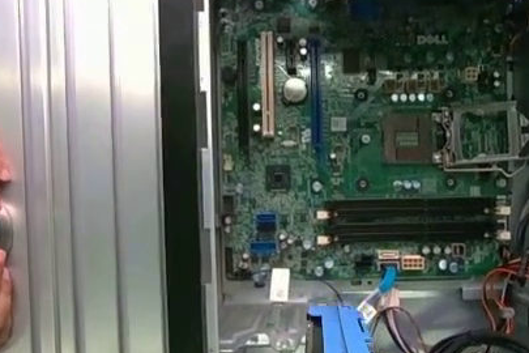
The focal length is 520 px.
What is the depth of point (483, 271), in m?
0.443
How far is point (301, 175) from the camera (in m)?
0.439
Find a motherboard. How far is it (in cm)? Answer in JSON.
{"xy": [372, 132], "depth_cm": 43.8}
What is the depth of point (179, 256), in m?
0.284
